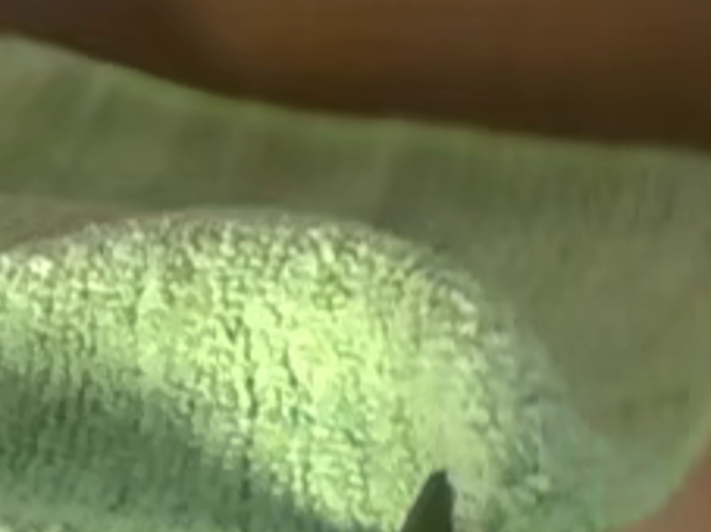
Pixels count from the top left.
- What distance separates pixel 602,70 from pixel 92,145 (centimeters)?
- About 16.0 cm.
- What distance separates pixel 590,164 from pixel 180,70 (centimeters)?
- About 13.8 cm.
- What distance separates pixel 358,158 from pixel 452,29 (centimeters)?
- About 4.8 cm.
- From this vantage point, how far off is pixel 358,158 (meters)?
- About 0.304 m.
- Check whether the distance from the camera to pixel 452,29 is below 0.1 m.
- No.
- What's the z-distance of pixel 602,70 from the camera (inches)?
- About 11.1 in.
